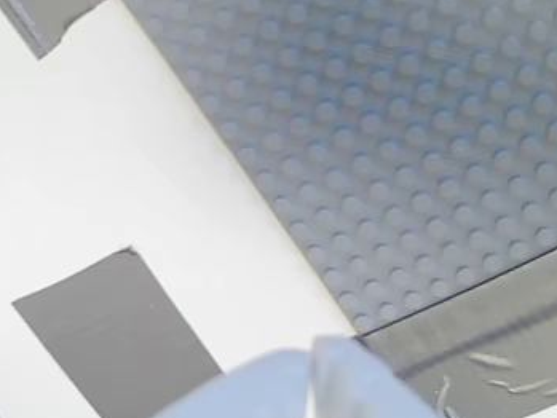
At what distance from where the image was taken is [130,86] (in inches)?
8.87

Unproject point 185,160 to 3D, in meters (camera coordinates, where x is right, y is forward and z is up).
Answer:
(-0.024, 0.231, 0.013)

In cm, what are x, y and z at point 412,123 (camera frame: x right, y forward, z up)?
(3.3, 21.1, 2.1)

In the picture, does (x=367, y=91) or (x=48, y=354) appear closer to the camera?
(x=367, y=91)

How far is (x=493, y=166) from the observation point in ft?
0.692

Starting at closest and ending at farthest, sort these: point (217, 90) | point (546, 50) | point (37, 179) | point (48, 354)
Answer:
point (546, 50) → point (217, 90) → point (37, 179) → point (48, 354)

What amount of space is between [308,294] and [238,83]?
0.062m

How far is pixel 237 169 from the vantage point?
9.01 inches

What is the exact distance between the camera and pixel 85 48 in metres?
0.223

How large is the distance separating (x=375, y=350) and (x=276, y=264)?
3.7 centimetres

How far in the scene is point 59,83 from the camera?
0.751ft

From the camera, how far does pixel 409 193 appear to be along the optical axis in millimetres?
220

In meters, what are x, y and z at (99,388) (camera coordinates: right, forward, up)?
(-0.057, 0.272, -0.058)

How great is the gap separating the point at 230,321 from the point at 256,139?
0.057 metres

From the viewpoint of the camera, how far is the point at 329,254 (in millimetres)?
232

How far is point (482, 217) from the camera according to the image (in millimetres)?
218

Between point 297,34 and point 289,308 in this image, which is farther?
point 289,308

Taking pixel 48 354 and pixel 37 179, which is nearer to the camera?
pixel 37 179

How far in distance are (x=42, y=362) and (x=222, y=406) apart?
0.194m

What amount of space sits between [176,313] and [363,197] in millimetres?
68

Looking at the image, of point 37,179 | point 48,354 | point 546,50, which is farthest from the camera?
point 48,354

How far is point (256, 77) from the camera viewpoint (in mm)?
213

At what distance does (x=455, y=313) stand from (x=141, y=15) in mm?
114
